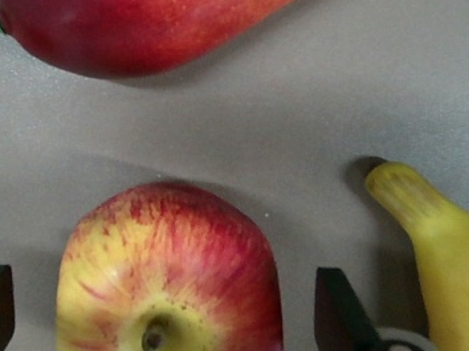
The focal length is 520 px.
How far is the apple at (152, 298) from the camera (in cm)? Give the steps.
True size ≈ 5.9 cm
Endpoints: (57, 298), (278, 298)
Size in pixels = 278 − 57 = 221 px
Distance = focal length × true size / size in pixels = 520 × 5.9 / 221 = 13.9 cm
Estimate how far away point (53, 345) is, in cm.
19.5
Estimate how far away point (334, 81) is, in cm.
19.6
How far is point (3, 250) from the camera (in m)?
0.19
